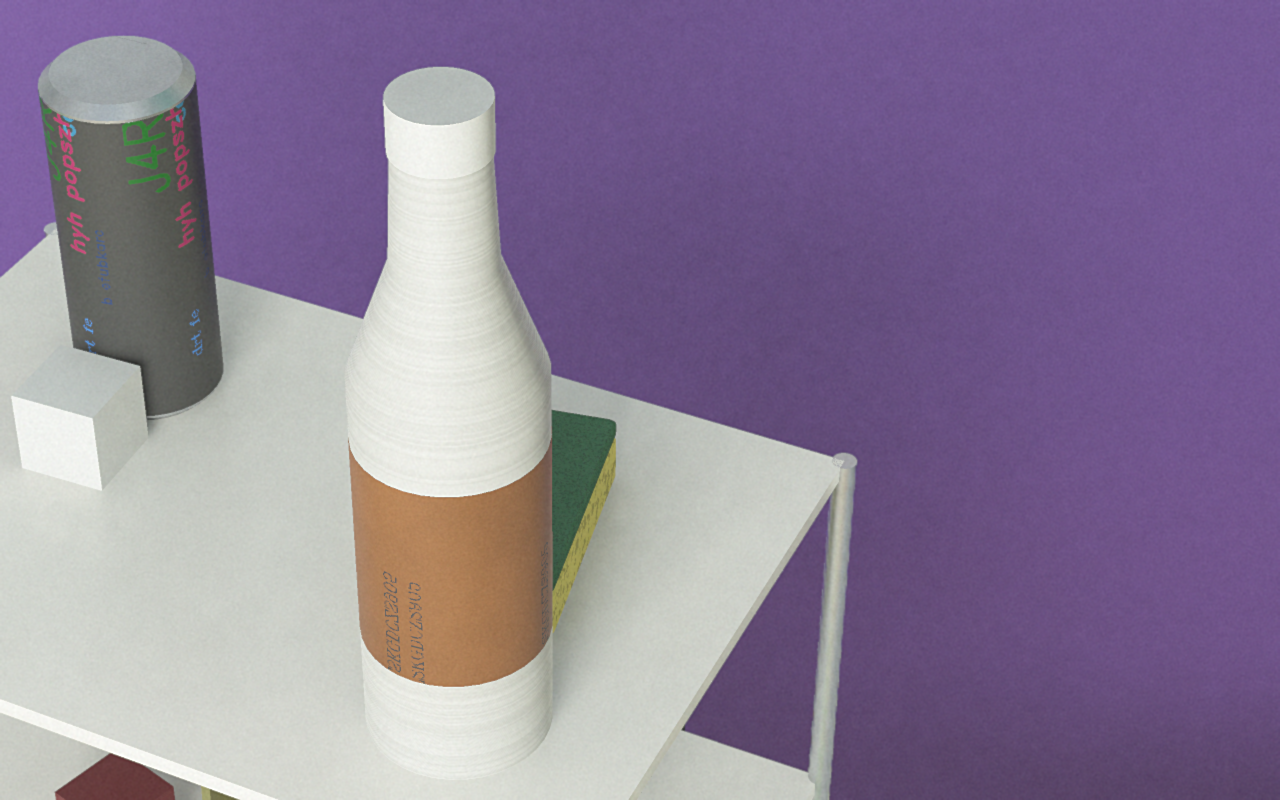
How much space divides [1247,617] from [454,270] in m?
1.080

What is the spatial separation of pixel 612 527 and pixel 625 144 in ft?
1.796

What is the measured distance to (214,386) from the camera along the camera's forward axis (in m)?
1.011

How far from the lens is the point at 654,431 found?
1.004 metres

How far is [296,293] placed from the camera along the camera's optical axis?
1518mm

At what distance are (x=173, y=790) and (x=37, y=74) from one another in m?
0.510

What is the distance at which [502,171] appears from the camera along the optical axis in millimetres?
1482

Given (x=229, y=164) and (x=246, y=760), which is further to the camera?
(x=229, y=164)

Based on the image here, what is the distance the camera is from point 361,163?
1470mm

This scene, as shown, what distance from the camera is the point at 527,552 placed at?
2.695ft

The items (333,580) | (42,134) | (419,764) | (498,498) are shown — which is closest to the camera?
(498,498)

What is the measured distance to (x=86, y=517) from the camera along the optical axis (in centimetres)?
96.1

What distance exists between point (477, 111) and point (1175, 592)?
1.066 meters

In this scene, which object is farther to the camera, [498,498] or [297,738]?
[297,738]

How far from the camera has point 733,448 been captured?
3.272 ft

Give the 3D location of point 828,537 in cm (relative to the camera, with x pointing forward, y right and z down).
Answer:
(101.2, 6.9, 5.0)

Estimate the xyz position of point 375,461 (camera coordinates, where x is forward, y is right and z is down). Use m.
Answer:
(0.796, -0.076, 0.018)
